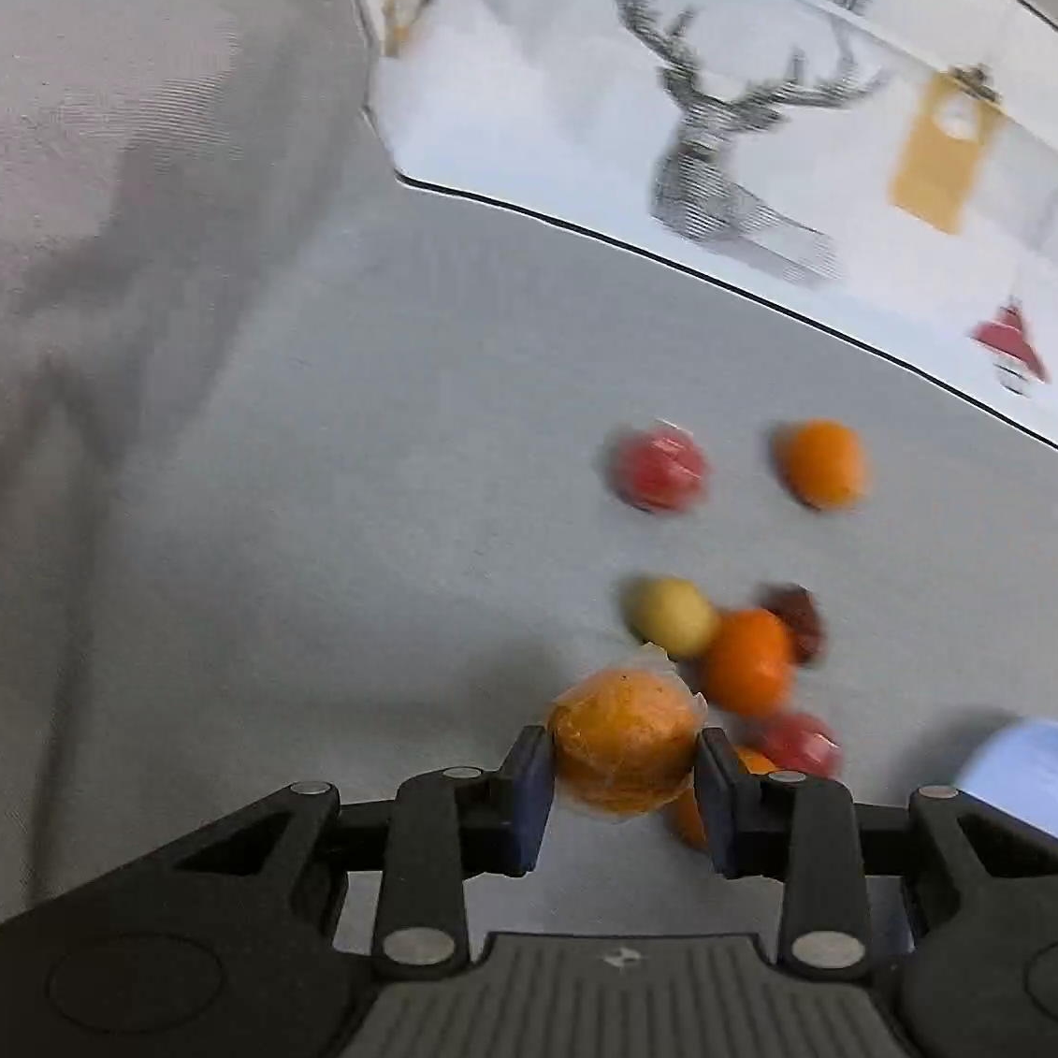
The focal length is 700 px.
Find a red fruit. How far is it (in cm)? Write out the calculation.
Position in the image: (660, 467)
Edges: (615, 466), (706, 470)
Apparent size = sqrt((706 - 615)**2 + (470 - 466)**2) = 91 px
Real size ~ 3.5 cm
Depth = focal length * real size / apparent size = 700 * 3.5 / 91 = 26.9 cm
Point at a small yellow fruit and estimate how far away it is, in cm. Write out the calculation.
Position in the image: (672, 615)
Edges: (635, 590), (711, 639)
Apparent size = sqrt((711 - 635)**2 + (639 - 590)**2) = 90 px
Real size ~ 3.1 cm
Depth = focal length * real size / apparent size = 700 * 3.1 / 90 = 24.1 cm
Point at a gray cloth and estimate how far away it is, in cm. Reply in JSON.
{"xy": [167, 252], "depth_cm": 16.1}
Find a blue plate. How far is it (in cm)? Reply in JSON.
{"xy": [1040, 771], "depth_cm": 28.5}
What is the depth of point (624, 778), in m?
0.140
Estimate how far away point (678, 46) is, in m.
0.337
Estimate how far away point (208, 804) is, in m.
0.173
